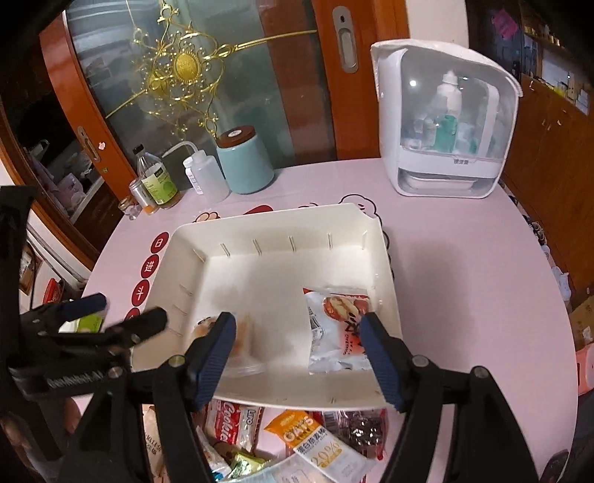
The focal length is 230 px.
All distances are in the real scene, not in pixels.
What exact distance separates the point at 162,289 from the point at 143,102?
0.506m

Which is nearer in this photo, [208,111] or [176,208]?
[208,111]

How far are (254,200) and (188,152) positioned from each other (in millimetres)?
272

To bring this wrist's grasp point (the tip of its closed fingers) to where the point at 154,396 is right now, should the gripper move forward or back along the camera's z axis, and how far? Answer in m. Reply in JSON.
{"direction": "back", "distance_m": 0.077}

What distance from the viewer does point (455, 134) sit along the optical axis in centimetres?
28.8

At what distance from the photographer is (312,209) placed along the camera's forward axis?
30.5cm

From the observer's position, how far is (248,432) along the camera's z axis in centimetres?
21.0

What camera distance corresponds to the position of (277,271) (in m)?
0.359

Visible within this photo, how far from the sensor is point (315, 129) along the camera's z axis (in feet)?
1.643

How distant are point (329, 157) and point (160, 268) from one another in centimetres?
48.3

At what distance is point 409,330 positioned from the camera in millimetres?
265

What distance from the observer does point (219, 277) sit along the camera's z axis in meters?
0.375

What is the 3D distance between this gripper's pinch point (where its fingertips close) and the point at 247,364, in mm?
171

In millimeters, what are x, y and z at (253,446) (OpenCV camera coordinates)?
(-55, 240, 207)

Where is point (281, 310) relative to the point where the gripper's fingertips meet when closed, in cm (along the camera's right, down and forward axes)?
(-2.4, 4.1, 19.0)

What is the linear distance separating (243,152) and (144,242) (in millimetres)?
343

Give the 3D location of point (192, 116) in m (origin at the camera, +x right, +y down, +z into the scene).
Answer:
(-0.266, -0.354, 0.452)

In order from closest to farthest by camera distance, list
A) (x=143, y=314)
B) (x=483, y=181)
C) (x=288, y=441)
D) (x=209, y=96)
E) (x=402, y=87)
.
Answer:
(x=143, y=314)
(x=288, y=441)
(x=402, y=87)
(x=483, y=181)
(x=209, y=96)

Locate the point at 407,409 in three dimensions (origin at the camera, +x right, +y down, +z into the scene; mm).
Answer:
(36, 51, 56)

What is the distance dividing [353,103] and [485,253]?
0.414m

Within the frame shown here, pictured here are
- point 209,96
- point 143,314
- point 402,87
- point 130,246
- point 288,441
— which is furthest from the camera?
point 130,246

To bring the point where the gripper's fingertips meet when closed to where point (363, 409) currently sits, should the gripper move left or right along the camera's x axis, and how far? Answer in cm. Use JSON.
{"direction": "right", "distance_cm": 5.5}

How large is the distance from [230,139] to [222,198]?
0.149 meters

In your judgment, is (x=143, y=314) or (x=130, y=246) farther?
(x=130, y=246)

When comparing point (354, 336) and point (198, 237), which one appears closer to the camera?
point (354, 336)

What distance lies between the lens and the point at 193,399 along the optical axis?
0.059 metres

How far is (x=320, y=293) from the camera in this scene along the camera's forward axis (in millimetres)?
262
